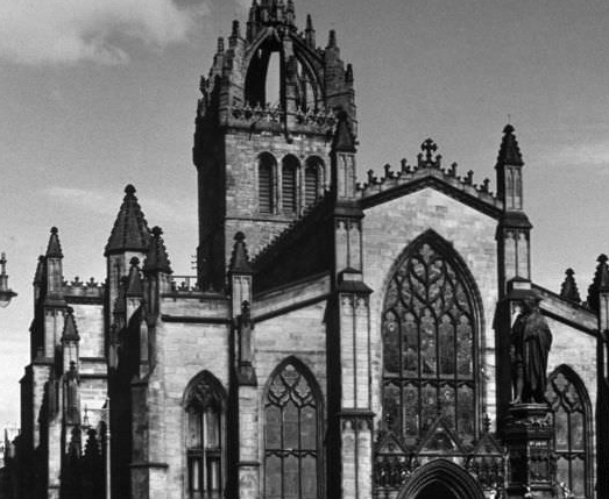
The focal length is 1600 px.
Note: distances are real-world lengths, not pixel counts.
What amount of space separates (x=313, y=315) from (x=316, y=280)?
1.30 meters

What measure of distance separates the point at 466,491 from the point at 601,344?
26.3 feet

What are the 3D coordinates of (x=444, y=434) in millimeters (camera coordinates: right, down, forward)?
(5206, 6898, 59440)

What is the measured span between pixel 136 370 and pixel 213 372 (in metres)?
2.76

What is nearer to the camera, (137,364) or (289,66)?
(137,364)

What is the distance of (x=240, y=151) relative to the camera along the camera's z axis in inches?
3044

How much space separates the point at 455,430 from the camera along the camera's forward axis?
2367 inches

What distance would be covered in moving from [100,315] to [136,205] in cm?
637

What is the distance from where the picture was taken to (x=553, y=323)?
61.9m

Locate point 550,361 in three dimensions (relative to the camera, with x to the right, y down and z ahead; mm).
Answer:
(9476, 4311, 61517)

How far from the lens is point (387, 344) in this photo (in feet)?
199

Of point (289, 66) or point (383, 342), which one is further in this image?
point (289, 66)

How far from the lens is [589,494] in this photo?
6105cm

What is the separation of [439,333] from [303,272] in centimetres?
671

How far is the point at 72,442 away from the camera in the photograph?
226ft

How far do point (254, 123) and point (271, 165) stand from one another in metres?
2.20

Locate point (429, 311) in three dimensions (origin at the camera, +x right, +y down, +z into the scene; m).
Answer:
(4.77, 2.36, 61.17)

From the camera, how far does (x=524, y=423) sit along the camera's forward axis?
3888 centimetres

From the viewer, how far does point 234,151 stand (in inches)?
3036

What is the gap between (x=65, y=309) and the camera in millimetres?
75992

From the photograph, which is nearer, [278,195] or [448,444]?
[448,444]
